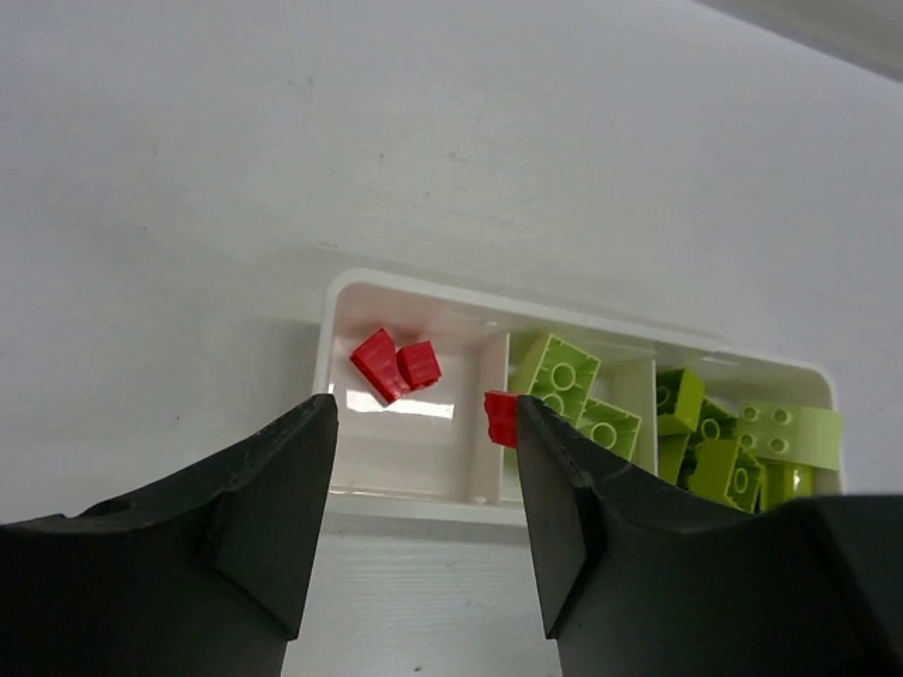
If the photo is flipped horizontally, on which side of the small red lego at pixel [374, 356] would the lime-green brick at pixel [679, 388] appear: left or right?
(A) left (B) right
A
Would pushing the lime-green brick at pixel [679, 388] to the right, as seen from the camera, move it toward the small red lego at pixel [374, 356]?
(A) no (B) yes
A
